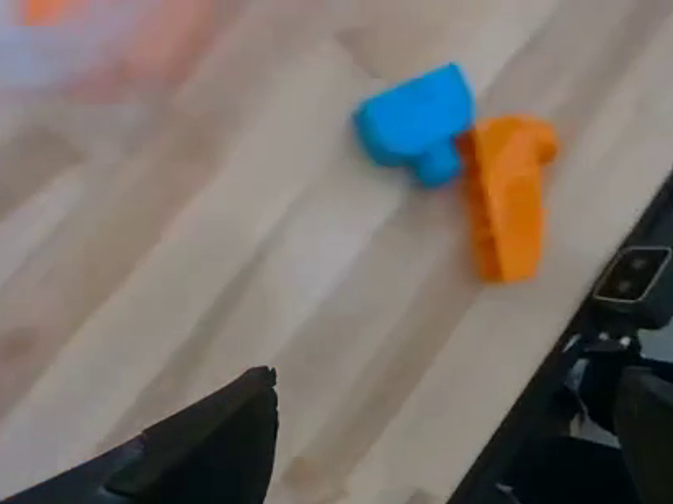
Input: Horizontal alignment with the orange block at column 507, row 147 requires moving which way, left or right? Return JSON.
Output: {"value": "right"}
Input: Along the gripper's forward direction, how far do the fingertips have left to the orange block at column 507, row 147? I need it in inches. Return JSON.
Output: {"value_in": 8.7}
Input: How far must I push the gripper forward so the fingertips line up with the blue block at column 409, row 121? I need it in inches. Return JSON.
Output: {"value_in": 8.2}
